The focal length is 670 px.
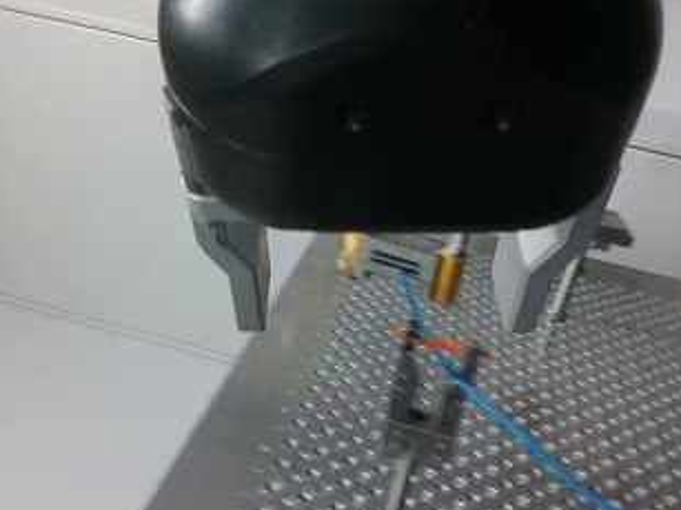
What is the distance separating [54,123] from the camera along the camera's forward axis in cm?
140.4

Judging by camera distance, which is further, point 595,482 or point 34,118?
point 34,118

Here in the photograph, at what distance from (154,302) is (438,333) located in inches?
43.61

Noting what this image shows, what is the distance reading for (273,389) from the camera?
1.584 ft

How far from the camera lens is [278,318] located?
0.565m

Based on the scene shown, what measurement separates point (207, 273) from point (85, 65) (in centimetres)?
48.8

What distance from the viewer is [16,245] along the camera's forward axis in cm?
157.7

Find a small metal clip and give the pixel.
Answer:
(424, 393)

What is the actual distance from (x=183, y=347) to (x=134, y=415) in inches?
8.95

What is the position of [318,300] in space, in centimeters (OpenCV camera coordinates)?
(-2.0, 4.1, 60.0)

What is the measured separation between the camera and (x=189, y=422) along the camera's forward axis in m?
1.432

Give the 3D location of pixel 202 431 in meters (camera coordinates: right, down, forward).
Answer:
(-0.089, 0.114, 0.433)

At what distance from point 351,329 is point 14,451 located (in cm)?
100.9

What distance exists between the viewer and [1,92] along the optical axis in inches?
55.12

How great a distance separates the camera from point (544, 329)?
2.044 feet

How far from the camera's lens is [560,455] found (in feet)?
1.552

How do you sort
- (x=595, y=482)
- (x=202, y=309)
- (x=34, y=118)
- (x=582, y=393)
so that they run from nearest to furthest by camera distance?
(x=595, y=482)
(x=582, y=393)
(x=34, y=118)
(x=202, y=309)

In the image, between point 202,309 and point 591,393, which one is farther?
point 202,309
